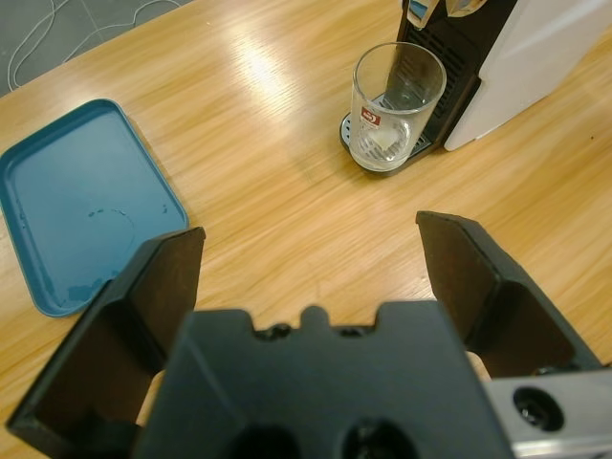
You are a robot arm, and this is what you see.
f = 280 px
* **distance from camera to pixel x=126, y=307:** 7.3 cm.
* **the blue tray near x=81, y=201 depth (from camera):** 31.8 cm.
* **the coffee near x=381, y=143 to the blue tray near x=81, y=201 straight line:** 33.1 cm.
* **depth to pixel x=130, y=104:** 36.1 cm.
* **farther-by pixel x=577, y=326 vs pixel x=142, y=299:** 18.4 cm.
